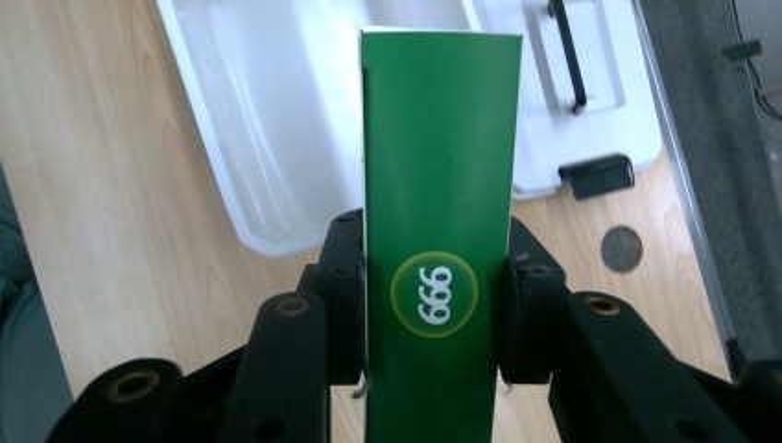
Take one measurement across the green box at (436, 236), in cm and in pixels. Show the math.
True size ≈ 2.8 cm
Opposite edges: (366, 236), (506, 236)
Apparent size = 506 - 366 = 140 px
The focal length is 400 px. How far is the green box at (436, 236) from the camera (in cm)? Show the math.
Depth = focal length · true size / apparent size = 400 · 2.8 / 140 = 8.0 cm
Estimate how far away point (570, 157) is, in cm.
37.2
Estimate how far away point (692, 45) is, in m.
1.19
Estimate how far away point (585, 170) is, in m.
0.36
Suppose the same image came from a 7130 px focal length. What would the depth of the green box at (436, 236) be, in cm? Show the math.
Depth = focal length · true size / apparent size = 7130 · 2.8 / 140 = 142.6 cm
